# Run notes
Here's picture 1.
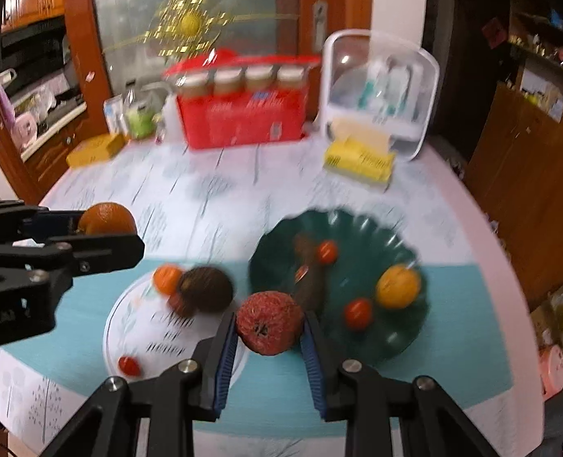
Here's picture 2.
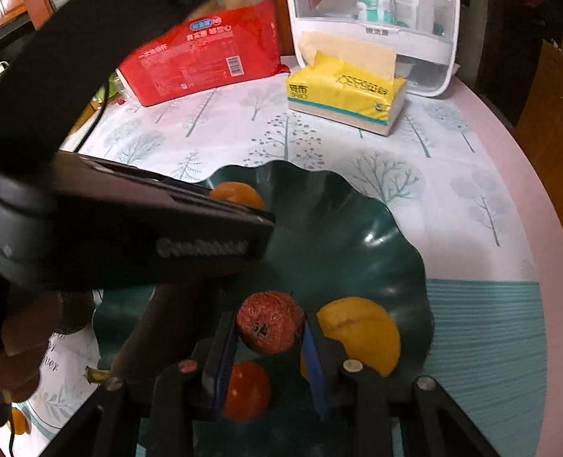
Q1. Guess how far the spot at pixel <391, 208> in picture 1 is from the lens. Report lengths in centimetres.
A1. ~42.8 centimeters.

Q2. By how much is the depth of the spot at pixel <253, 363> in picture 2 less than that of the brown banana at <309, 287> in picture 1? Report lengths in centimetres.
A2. 14.6 centimeters.

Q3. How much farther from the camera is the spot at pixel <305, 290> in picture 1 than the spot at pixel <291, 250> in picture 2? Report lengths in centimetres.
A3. 8.8 centimeters.

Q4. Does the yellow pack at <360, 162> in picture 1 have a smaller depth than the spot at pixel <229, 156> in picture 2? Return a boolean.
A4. False

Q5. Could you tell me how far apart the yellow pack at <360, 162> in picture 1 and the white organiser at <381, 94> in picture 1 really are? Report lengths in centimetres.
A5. ~20.3 centimeters.

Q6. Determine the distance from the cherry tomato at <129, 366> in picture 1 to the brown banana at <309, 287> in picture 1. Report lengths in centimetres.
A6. ~22.7 centimeters.

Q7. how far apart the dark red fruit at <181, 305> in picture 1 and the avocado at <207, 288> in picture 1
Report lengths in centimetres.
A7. ~4.9 centimeters.

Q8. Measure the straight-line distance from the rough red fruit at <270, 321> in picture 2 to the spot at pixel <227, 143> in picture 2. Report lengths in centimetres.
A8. ~23.4 centimeters.

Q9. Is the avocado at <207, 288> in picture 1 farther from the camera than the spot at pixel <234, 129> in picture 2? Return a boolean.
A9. False

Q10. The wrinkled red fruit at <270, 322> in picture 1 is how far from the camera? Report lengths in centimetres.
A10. ~10.2 centimeters.

